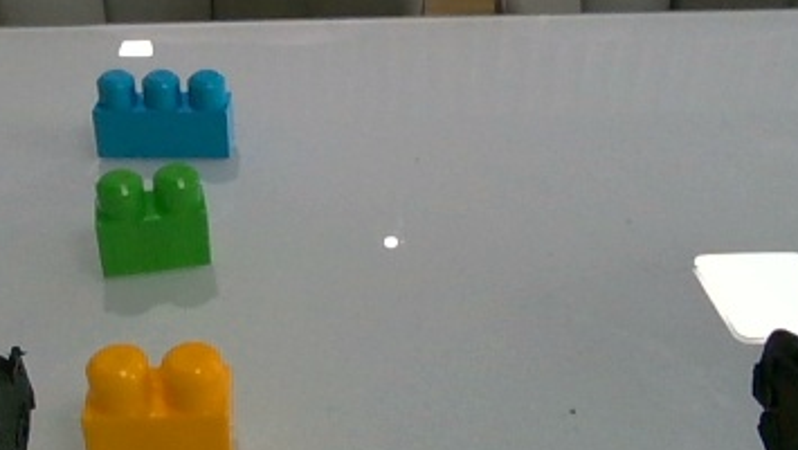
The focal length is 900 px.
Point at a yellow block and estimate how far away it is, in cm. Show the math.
Pixel: (160, 410)
Edges: (81, 415), (232, 409)
Apparent size = √((232 - 81)² + (415 - 409)²) = 151 px
True size ≈ 6.4 cm
Depth = focal length × true size / apparent size = 900 × 6.4 / 151 = 38.1 cm
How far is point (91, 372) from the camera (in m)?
0.38
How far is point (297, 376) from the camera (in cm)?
45.5
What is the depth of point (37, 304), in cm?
51.0
